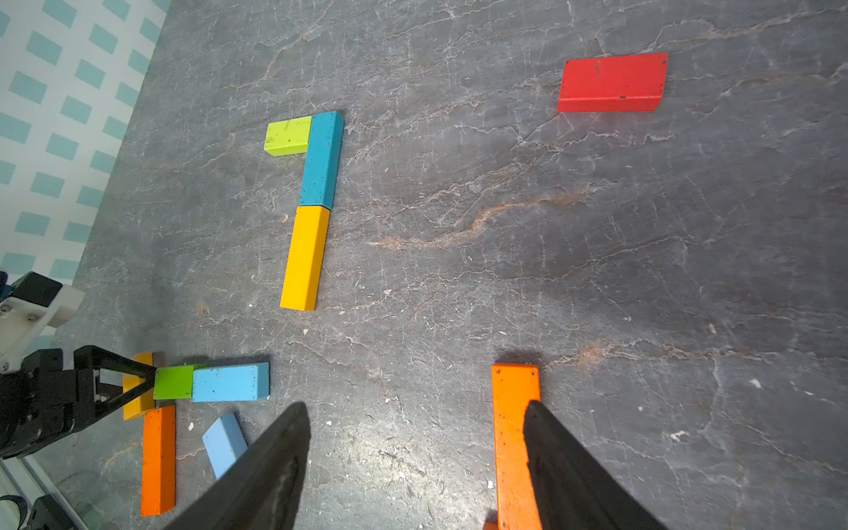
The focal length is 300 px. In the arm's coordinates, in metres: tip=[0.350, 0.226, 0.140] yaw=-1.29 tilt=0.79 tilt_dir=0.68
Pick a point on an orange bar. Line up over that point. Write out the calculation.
Orange bar: pixel (514, 413)
Spot straight below the gripper: (483, 379)
Gap right in the picture: about 0.021 m
Gap up in the picture: about -0.017 m
Picture right, in the arm's axes = (cos(yaw), sin(yaw)) = (cos(-1.29), sin(-1.29)) = (0.277, -0.961)
Picture up, in the arm's axes = (-sin(yaw), cos(yaw)) = (0.961, 0.277)
Move = gap right * picture right + gap up * picture up = 0.021 * (0.277, -0.961) + (-0.017) * (0.961, 0.277) = (-0.011, -0.025) m
Goal = tip + move = (0.350, 0.226) + (-0.011, -0.025) = (0.339, 0.201) m
Distance to move = sqrt((-0.011)^2 + (-0.025)^2) = 0.027 m
Lined up before moving (within 0.02 m)? 0.027 >= 0.02, so no
